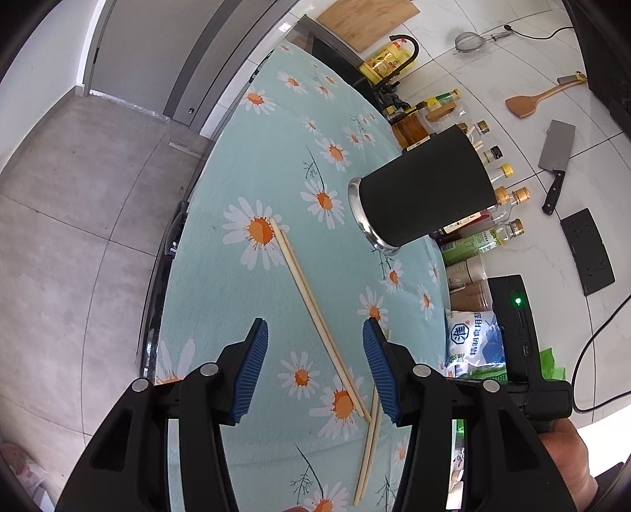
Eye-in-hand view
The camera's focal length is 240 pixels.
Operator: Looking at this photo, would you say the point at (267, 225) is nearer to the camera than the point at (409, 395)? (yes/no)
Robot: no
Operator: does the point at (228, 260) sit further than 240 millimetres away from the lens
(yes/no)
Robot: no
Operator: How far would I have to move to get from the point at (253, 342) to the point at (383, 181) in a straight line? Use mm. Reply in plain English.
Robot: The distance of the point at (253, 342) from the point at (383, 181) is about 241 millimetres.
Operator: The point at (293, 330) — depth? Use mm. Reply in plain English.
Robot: The camera's distance to the point at (293, 330) comes out to 176 millimetres.
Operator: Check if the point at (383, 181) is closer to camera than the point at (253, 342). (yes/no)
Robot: no
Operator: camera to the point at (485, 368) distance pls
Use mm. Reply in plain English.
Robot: Seen from the camera, the point at (485, 368) lies at a depth of 348 millimetres.
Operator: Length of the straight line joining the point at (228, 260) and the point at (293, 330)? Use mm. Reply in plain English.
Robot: As the crow flies, the point at (228, 260) to the point at (293, 330) is 69 millimetres.
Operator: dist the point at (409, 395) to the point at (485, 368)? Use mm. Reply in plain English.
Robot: Between the point at (409, 395) and the point at (485, 368), the distance is 427 millimetres.
